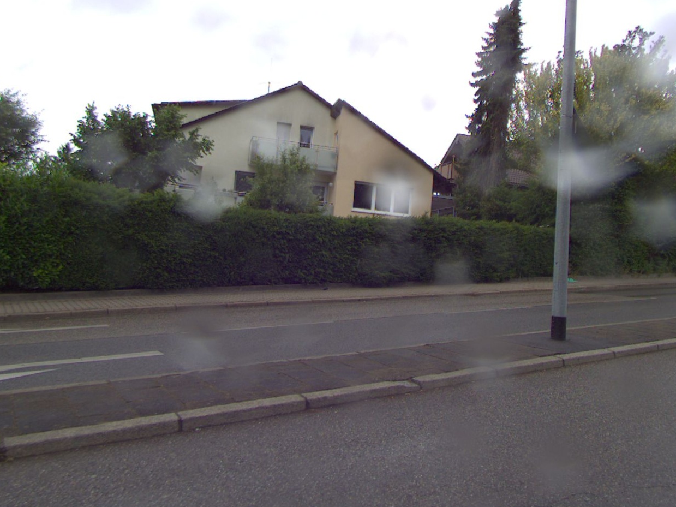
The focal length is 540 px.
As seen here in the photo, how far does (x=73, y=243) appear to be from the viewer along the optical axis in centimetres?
1247

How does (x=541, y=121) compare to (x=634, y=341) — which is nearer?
(x=634, y=341)

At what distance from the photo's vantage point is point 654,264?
2795 centimetres

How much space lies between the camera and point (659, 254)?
1109 inches

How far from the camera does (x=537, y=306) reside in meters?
13.1

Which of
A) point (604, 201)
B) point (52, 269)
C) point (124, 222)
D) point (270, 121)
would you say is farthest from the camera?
point (270, 121)

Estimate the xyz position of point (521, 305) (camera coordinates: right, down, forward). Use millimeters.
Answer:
(4427, 1193, 13335)

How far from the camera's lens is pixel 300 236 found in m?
16.1

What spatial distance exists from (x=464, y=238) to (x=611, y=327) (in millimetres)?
10950

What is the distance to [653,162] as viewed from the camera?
1012 inches

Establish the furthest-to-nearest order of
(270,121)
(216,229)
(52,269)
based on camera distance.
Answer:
(270,121) > (216,229) > (52,269)

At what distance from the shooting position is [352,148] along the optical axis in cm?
2776

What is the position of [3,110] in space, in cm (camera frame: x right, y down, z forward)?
(-958, -393, 1478)

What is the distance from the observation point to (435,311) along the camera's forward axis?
11679mm

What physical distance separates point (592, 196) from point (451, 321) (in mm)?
17377

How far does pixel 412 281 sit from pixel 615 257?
1334cm

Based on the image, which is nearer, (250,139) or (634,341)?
(634,341)

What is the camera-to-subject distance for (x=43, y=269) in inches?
474

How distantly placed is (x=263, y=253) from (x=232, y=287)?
1.30 metres

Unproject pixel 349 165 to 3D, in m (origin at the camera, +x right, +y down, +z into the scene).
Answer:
(0.56, -4.35, 27.63)

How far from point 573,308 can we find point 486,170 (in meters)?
19.6

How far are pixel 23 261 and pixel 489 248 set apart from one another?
51.5 ft

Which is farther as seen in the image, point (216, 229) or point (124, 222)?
point (216, 229)
